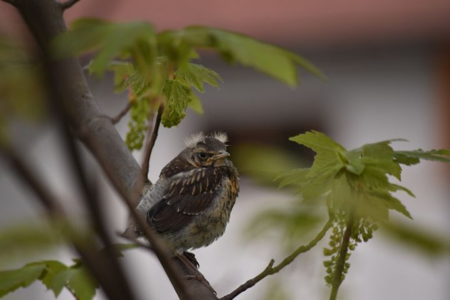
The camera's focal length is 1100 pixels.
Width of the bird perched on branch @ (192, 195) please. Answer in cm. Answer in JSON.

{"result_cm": 7.2}

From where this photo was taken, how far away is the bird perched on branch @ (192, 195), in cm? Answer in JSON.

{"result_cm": 101.7}

